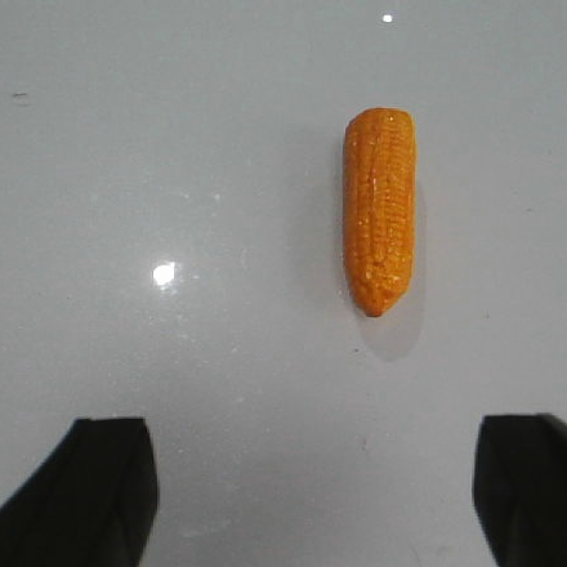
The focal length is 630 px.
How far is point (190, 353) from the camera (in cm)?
34.8
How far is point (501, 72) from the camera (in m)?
0.463
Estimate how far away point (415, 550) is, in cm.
30.1
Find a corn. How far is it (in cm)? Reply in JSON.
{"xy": [379, 141], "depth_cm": 37.2}
